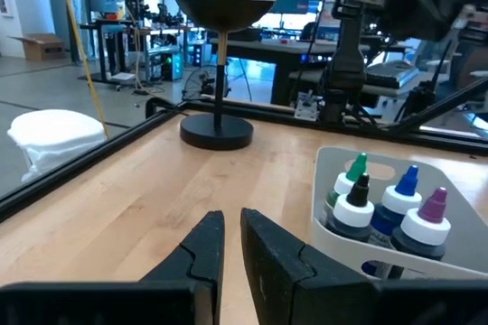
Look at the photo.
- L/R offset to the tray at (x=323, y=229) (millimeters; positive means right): 86
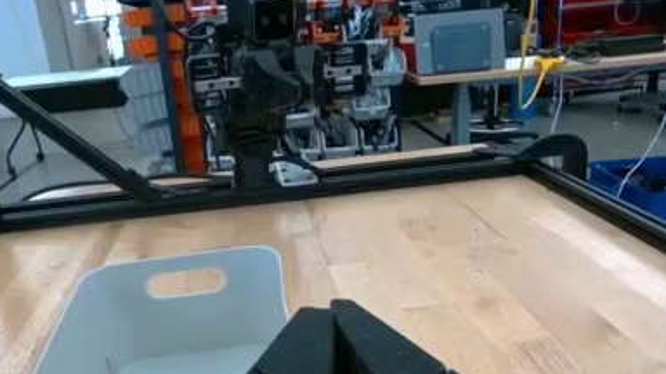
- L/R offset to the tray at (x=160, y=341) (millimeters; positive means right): -98
